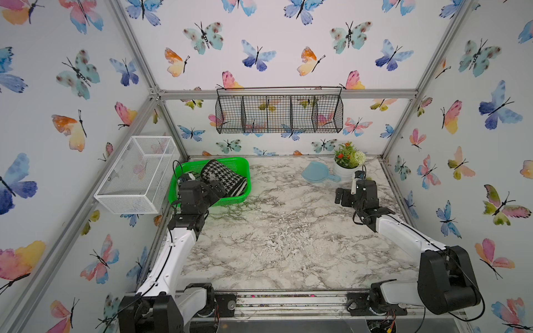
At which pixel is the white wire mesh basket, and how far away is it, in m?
(139, 183), 0.619 m
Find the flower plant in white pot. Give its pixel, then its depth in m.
(347, 160), 1.008 m
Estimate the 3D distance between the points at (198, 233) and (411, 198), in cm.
100.3
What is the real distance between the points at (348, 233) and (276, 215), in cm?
33.7
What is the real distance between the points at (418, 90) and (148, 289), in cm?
119.4
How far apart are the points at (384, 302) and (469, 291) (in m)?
0.264
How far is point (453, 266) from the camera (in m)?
0.465
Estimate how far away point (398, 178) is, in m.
1.139
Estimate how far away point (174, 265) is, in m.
0.466
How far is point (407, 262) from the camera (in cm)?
85.3
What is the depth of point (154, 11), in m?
0.736
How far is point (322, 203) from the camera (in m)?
1.029
